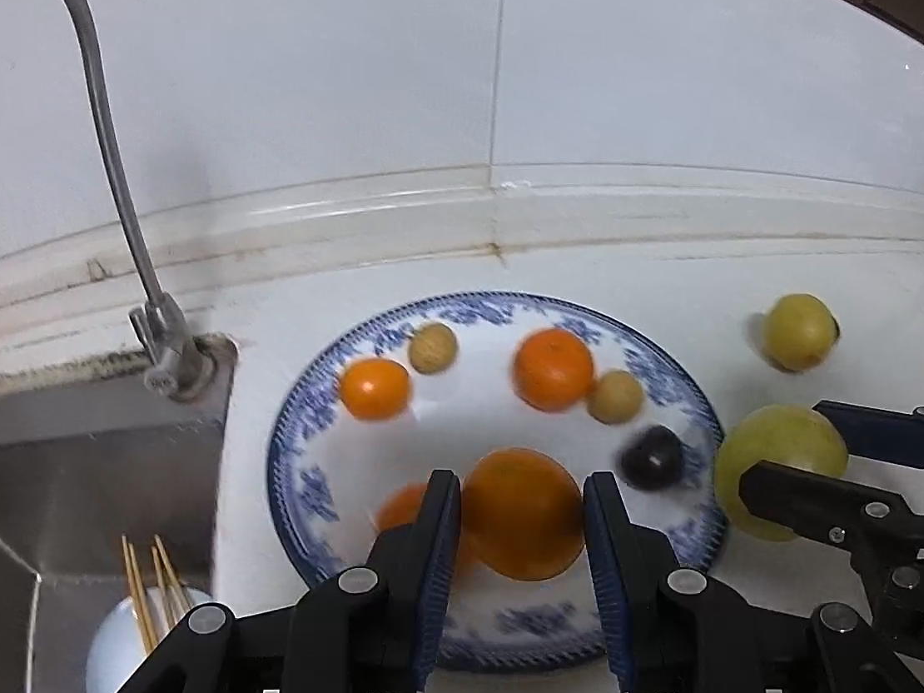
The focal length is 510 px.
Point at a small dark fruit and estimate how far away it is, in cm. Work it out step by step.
Pixel: (653, 461)
Edge pixels: (631, 484), (679, 439)
Apparent span = √((679 - 631)² + (484 - 439)²) = 66 px
Real span ≈ 3.0 cm
Depth = focal length · real span / apparent span = 510 · 3.0 / 66 = 23.2 cm
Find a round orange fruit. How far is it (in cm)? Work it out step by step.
Pixel: (552, 363)
Edge pixels: (553, 328), (553, 411)
Apparent span = 411 - 328 = 83 px
Real span ≈ 4.1 cm
Depth = focal length · real span / apparent span = 510 · 4.1 / 83 = 25.2 cm
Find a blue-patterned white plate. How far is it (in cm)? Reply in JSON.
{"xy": [335, 468], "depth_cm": 21.8}
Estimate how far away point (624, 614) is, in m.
0.073
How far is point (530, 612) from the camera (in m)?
0.177
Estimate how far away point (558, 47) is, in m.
0.294
